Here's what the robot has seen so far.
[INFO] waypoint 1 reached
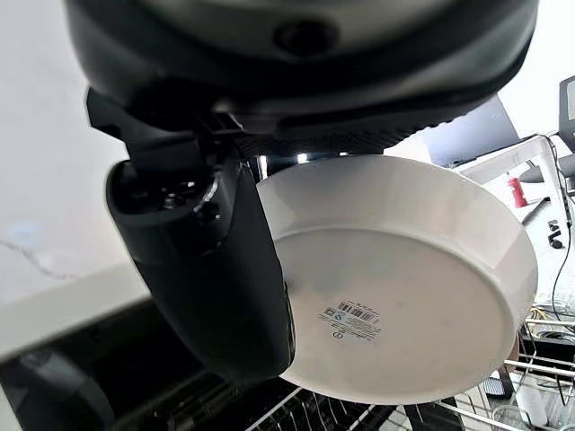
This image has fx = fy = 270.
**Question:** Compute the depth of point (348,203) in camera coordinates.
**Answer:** 0.097 meters

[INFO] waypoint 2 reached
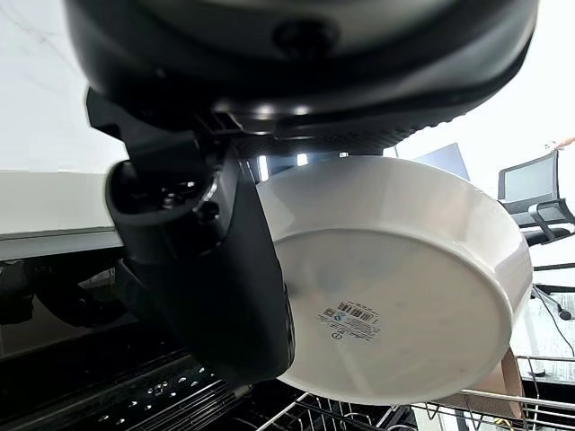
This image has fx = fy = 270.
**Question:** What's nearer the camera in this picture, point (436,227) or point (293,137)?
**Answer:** point (293,137)

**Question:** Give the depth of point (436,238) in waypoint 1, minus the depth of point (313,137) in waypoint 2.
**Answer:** 0.029 meters

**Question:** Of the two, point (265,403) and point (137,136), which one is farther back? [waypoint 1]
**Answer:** point (265,403)

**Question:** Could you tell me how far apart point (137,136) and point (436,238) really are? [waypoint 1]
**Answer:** 0.092 meters

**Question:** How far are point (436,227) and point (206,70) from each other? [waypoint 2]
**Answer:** 0.082 meters

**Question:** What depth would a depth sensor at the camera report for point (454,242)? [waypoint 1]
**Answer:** 0.093 meters

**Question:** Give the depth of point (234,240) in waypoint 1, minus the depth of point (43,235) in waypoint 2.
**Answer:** -0.109 meters

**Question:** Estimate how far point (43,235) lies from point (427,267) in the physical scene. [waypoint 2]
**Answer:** 0.216 meters

